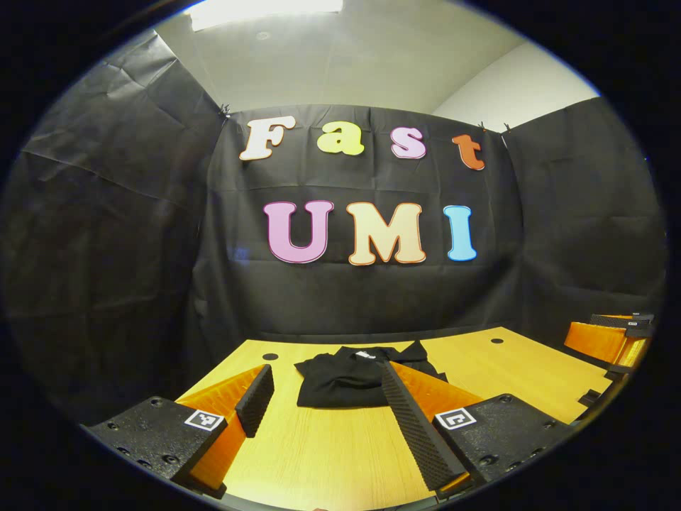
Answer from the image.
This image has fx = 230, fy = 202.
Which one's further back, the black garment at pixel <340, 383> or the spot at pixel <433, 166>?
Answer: the spot at pixel <433, 166>
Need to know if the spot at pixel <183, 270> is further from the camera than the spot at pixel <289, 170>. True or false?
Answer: false
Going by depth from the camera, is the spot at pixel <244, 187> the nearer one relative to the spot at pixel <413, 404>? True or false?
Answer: false
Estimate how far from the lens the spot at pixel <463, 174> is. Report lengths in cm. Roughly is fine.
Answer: 92 cm
